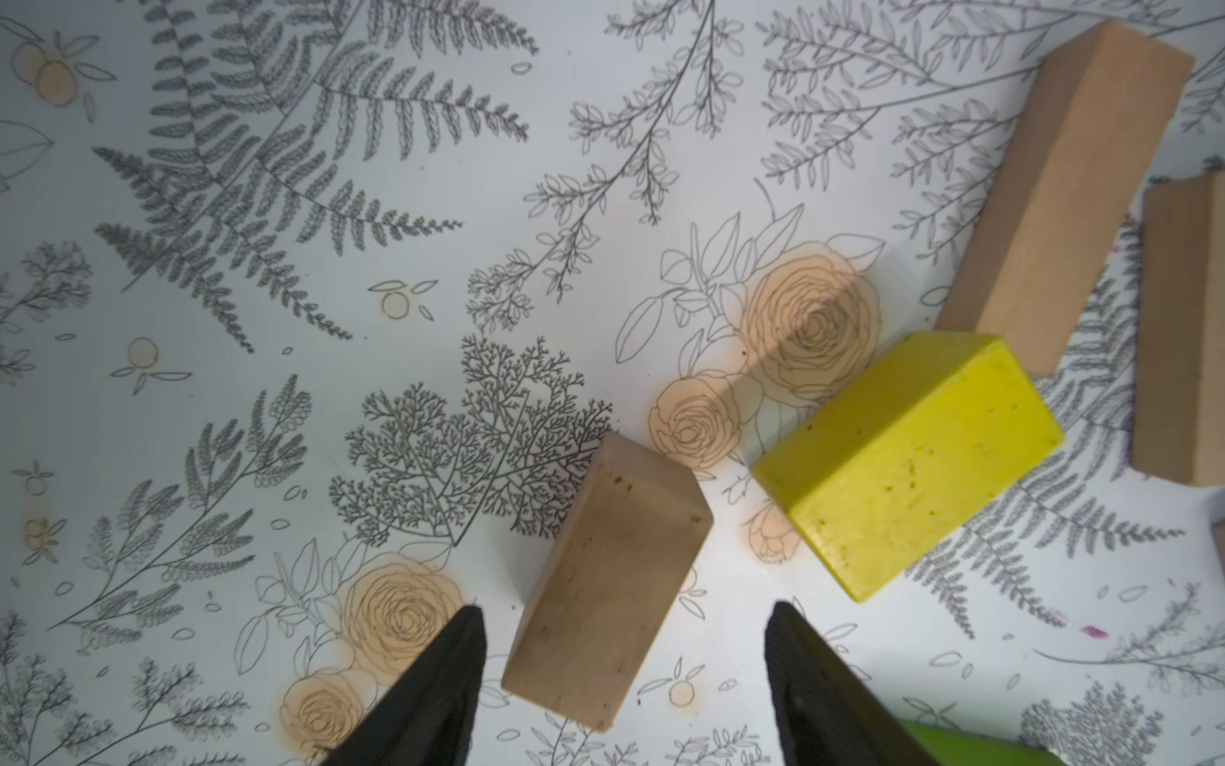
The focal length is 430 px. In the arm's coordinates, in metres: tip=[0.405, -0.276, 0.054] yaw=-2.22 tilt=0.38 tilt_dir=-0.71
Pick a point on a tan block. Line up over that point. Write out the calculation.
Tan block: at (607, 582)
Where the gripper would land: (618, 601)
Offset right in the picture ≈ -0.002 m
Offset up in the picture ≈ 0.005 m
Picture right, in the arm's axes = (cos(yaw), sin(yaw)) = (cos(-2.22), sin(-2.22)) = (-0.605, -0.797)
Picture up, in the arm's axes = (-sin(yaw), cos(yaw)) = (0.797, -0.605)
Move = offset right × picture right + offset up × picture up = -0.002 × (-0.605, -0.797) + 0.005 × (0.797, -0.605) = (0.005, -0.001) m
New position = tip + move = (0.405, -0.276) + (0.005, -0.001) = (0.410, -0.277) m
Length of the move = √(0.005² + (-0.001)²) = 0.005 m
Lined up before moving (within 0.02 m)? 0.005 < 0.02, so yes
